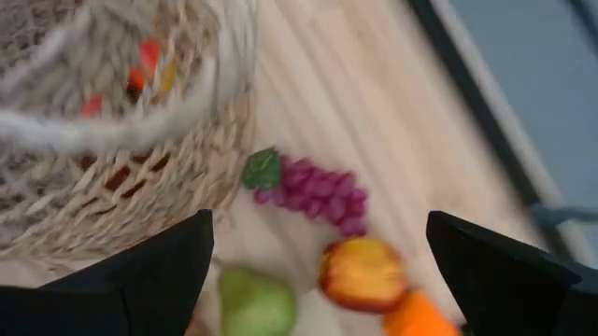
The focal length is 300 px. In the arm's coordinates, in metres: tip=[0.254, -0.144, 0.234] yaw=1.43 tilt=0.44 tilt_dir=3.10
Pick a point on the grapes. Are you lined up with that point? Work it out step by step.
Grapes: at (312, 193)
Where the gripper would land: (316, 201)
Gap right in the image ≈ -0.005 m
Gap up in the image ≈ 0.009 m
Image right, in the arm's axes = (cos(yaw), sin(yaw)) = (cos(1.43), sin(1.43)) = (0.140, 0.990)
Image up, in the arm's axes = (-sin(yaw), cos(yaw)) = (-0.990, 0.140)
Move = gap right × image right + gap up × image up = -0.005 × (0.140, 0.990) + 0.009 × (-0.990, 0.140) = (-0.010, -0.004) m
Target = tip + move = (0.254, -0.144) + (-0.010, -0.004) = (0.244, -0.148) m
Length of the move = √((-0.010)² + (-0.004)²) = 0.011 m
Lined up (within 0.02 m)? 0.011 < 0.02, so yes
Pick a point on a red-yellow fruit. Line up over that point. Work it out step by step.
Red-yellow fruit: at (362, 273)
Where the gripper would land: (316, 201)
Gap right in the image ≈ 0.043 m
Gap up in the image ≈ -0.068 m
Image right, in the arm's axes = (cos(yaw), sin(yaw)) = (cos(1.43), sin(1.43)) = (0.140, 0.990)
Image up, in the arm's axes = (-sin(yaw), cos(yaw)) = (-0.990, 0.140)
Move = gap right × image right + gap up × image up = 0.043 × (0.140, 0.990) + (-0.068) × (-0.990, 0.140) = (0.073, 0.033) m
Target = tip + move = (0.254, -0.144) + (0.073, 0.033) = (0.327, -0.111) m
Length of the move = √(0.073² + 0.033²) = 0.080 m
Lined up before moving (within 0.02 m)? 0.080 ≥ 0.02, so no
